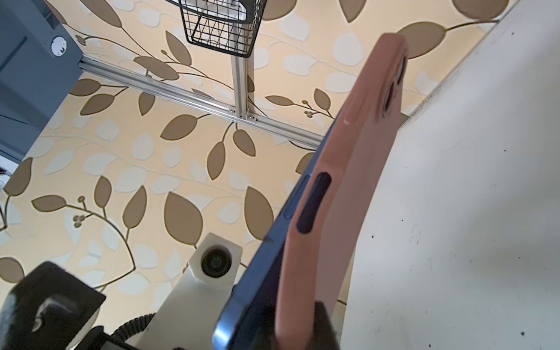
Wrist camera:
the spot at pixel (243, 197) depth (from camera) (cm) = 85.4
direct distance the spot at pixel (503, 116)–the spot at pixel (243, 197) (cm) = 65.5
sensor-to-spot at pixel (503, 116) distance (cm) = 33.3
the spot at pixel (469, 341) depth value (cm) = 30.3
